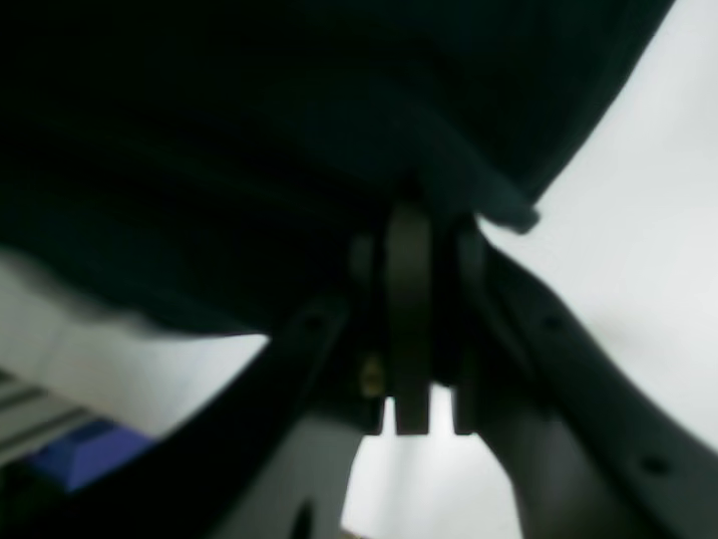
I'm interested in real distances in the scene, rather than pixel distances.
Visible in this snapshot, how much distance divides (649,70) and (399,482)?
16.8 centimetres

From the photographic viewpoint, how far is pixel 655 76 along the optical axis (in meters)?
0.162

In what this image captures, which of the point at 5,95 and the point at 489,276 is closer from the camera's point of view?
the point at 489,276

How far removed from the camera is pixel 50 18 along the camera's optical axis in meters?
0.198

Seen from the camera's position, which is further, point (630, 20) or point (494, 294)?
point (630, 20)

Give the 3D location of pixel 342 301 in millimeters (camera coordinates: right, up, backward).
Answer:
(-2, -5, -92)

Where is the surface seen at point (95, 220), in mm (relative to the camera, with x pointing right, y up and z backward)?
(-84, 16, -191)

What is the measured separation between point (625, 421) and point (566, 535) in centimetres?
1.8

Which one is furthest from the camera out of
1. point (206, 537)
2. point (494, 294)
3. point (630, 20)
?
point (630, 20)

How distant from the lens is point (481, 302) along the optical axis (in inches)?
3.43

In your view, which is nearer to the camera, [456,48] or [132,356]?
[456,48]

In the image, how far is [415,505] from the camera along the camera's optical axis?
0.207m

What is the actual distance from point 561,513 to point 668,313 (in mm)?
127

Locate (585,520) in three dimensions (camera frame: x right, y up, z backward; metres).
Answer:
(0.026, -0.029, -0.059)

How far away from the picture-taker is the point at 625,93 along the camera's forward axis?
0.164 m

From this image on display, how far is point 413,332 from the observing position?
9.7 centimetres

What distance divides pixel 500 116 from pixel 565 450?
12.0 cm

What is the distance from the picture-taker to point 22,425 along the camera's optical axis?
36.4cm

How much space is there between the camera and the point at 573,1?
0.498 ft

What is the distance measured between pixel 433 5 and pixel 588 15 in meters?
0.045

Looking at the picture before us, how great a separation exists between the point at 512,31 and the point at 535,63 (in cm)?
1.2

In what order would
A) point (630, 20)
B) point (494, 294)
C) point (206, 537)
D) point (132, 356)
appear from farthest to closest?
1. point (132, 356)
2. point (630, 20)
3. point (494, 294)
4. point (206, 537)

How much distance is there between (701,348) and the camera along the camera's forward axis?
164 millimetres
